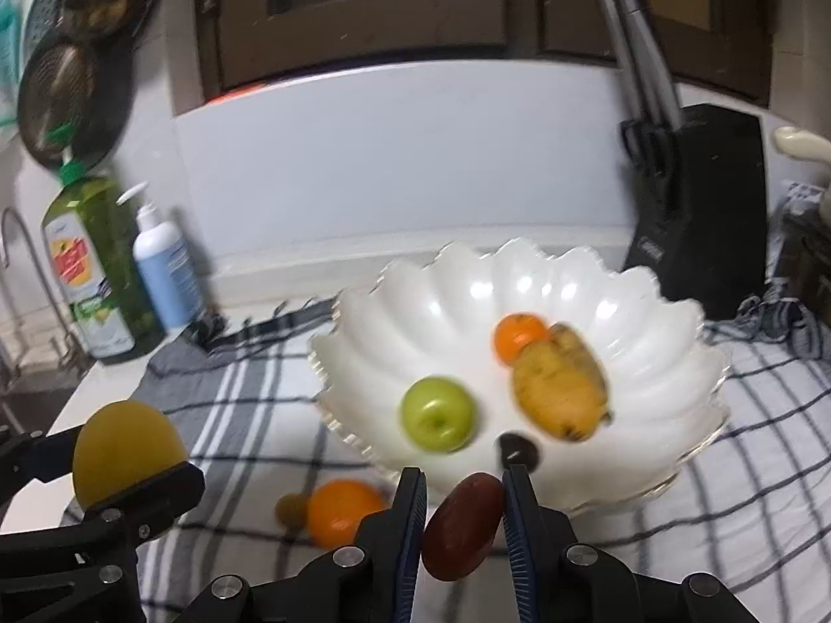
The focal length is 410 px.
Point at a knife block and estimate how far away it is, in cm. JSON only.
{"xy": [696, 207], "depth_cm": 30.4}
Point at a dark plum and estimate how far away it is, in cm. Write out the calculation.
Position in the image: (518, 449)
Endpoints: (498, 449), (540, 455)
Size in the image = √((540 - 498)² + (455 - 449)²) = 42 px
Physical size ≈ 2.5 cm
Depth = focal length · physical size / size in the image = 410 · 2.5 / 42 = 24.4 cm
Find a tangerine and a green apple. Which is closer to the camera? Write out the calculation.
Tangerine: pixel (520, 336), depth ≈ 30.7 cm
Green apple: pixel (437, 422), depth ≈ 24.5 cm
Depths: 24.5 < 30.7
Answer: green apple
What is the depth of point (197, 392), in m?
0.33
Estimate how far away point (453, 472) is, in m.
0.25
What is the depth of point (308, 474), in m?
0.26
